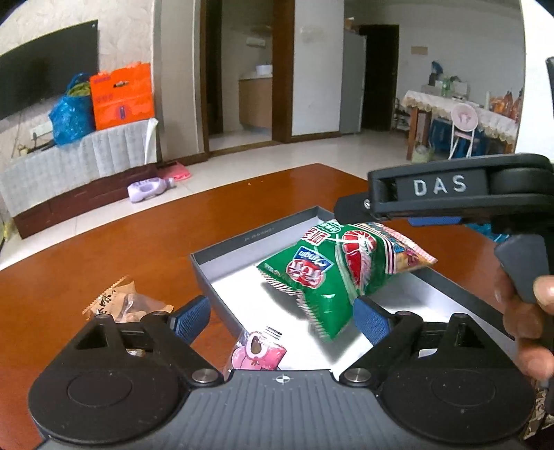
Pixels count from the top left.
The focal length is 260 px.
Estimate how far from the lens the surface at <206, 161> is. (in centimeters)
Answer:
221.7
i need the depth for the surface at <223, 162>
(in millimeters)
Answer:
2170
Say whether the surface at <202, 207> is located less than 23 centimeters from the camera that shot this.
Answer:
no
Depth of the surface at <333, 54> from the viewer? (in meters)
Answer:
2.639
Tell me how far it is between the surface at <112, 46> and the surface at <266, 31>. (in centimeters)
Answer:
264.3
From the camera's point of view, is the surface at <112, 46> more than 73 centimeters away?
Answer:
yes
